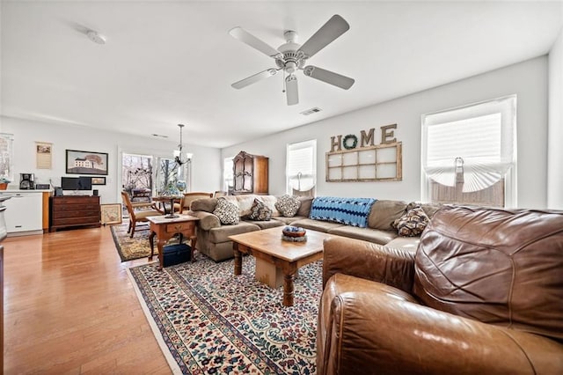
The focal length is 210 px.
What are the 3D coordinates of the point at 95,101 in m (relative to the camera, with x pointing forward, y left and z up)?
(3.53, 3.10, 1.43)

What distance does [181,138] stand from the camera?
627 centimetres

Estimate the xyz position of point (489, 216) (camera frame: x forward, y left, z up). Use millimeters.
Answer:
(1038, -1018, -140)

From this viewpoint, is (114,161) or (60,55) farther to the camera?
(114,161)

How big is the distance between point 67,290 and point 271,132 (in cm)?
463

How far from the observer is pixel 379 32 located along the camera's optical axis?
1898 mm

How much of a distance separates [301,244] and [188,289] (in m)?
1.22

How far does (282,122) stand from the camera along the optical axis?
15.5ft

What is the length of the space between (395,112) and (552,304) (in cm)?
325

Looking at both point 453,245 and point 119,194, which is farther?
point 119,194

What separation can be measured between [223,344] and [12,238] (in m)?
5.26

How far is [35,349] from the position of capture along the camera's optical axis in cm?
134

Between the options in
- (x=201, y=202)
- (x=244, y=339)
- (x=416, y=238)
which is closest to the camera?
(x=244, y=339)

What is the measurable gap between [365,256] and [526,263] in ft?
2.31

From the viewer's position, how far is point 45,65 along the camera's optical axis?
246 centimetres

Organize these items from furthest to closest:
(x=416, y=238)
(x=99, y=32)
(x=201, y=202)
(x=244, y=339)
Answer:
(x=201, y=202)
(x=416, y=238)
(x=99, y=32)
(x=244, y=339)

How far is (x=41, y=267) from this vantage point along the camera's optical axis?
2623 mm

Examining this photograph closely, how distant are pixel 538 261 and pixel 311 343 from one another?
4.12ft

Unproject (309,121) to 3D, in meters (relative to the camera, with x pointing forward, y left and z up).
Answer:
(4.64, -0.61, 1.44)

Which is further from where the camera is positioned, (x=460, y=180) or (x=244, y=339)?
(x=460, y=180)

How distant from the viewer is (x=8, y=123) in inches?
175

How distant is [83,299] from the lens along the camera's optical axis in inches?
75.0

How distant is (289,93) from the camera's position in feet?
7.34
